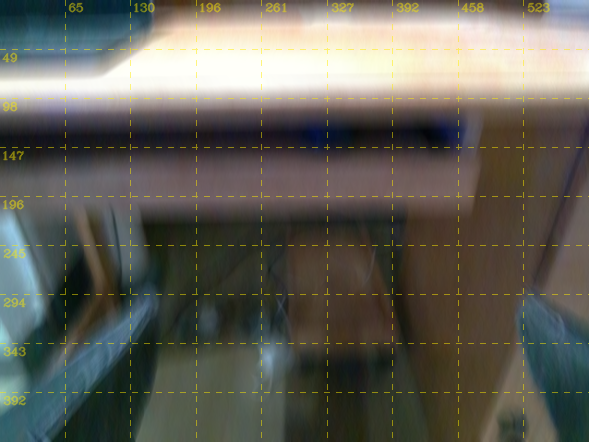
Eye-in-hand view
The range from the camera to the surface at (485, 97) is 13.0 inches.
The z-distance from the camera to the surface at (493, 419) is 23.8 inches.
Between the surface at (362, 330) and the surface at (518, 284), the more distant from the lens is the surface at (362, 330).
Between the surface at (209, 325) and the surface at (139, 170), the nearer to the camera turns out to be the surface at (139, 170).
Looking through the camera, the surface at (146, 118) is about 13.2 inches away.
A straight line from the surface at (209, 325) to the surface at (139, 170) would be 37.9 inches long.
